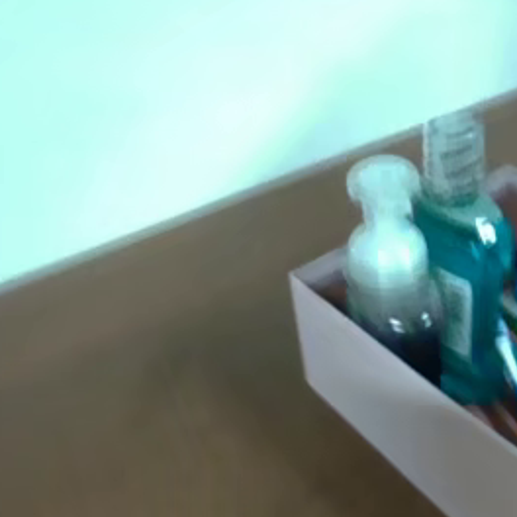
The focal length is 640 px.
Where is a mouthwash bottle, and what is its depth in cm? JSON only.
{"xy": [461, 220], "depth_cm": 33.5}
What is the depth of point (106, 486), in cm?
40.1
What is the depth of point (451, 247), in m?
0.35
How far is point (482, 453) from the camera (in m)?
0.29
